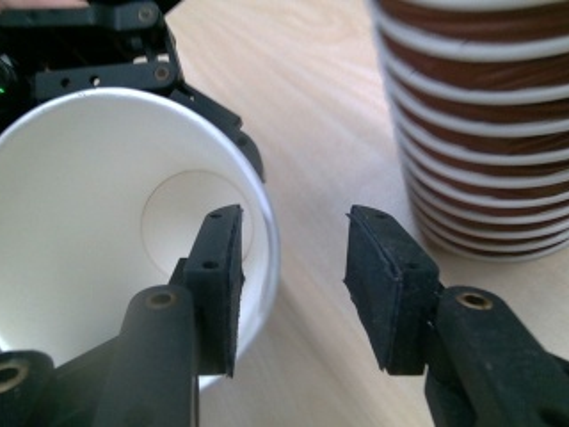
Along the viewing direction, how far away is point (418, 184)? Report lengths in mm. 175 mm
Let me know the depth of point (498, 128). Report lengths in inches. 4.5 in
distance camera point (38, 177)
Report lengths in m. 0.129 m
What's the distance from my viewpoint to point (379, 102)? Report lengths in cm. 26.6 cm
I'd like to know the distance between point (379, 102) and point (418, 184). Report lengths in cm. 11.0 cm
